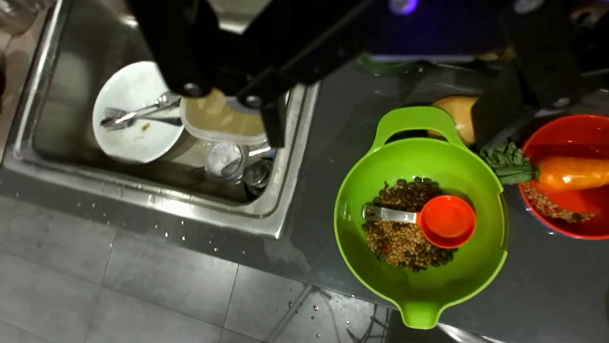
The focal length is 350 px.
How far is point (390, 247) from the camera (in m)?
0.482
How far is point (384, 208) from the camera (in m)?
0.480
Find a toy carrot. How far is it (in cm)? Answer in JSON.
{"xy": [561, 174], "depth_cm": 42.0}
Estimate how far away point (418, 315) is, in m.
0.409
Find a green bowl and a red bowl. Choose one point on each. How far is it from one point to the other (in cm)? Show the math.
Green bowl: pixel (426, 291), depth ≈ 44.5 cm
Red bowl: pixel (574, 136), depth ≈ 44.4 cm
Difference in the image plane ≈ 27.2 cm
Depth difference = 44.5 - 44.4 = 0.1 cm
Distance = √(difference in the image plane² + depth difference²) = √(27.2² + 0.1²) = 27.2 cm
